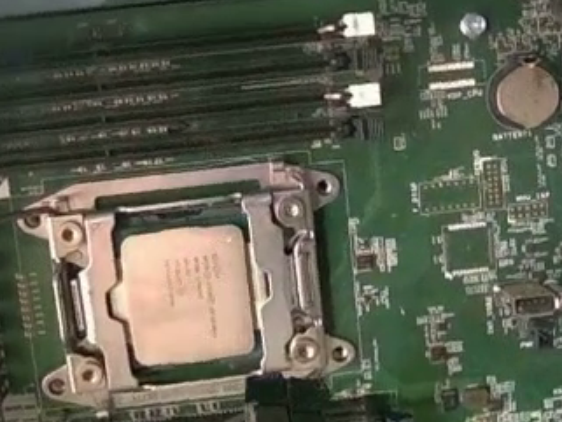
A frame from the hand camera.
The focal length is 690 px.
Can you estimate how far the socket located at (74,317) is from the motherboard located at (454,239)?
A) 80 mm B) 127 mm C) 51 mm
B
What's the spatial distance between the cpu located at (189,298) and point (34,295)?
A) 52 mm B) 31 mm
A
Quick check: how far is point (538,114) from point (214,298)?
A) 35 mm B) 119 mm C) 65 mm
B
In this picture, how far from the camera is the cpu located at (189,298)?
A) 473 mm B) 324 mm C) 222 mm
C
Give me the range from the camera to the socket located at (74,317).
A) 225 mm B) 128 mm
A
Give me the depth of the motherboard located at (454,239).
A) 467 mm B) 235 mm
B
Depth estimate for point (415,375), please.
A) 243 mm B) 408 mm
A
